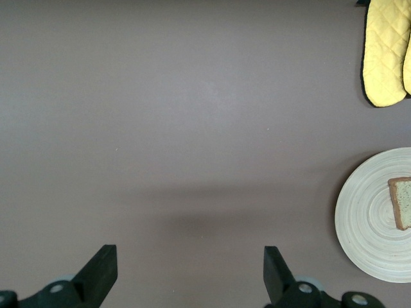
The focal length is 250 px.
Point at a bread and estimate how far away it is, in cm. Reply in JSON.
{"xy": [401, 202], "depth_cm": 54.4}
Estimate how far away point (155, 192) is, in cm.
56.6
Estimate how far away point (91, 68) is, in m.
0.547
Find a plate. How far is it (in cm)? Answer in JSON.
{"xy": [366, 218], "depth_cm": 54.6}
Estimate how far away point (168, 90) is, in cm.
54.7
